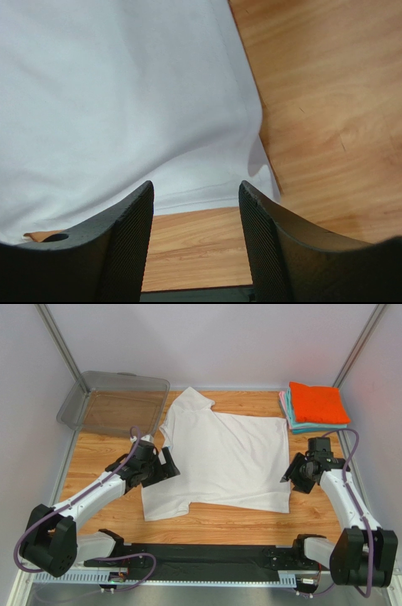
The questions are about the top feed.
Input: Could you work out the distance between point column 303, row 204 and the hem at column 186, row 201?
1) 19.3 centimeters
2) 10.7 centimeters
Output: 2
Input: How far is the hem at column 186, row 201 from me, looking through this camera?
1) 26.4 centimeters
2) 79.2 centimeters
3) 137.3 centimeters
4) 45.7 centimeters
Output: 1
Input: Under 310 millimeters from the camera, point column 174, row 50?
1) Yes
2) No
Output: 1
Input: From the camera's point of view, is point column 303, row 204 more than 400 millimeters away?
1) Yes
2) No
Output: 2
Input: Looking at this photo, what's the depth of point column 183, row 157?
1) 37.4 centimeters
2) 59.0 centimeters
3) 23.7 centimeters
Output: 3
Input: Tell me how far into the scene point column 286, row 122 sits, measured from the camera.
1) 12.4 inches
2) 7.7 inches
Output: 2
